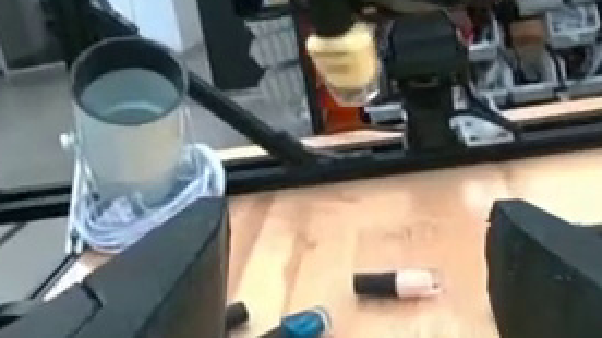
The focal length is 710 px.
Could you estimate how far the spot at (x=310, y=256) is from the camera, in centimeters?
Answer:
60.3 cm.
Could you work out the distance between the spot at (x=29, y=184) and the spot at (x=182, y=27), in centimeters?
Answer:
445.9 cm.
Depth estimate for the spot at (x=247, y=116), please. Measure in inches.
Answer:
29.6 in.
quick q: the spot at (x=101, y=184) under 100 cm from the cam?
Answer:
Yes.
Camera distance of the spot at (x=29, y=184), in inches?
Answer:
34.5 in.
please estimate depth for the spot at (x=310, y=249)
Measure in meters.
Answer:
0.616 m.
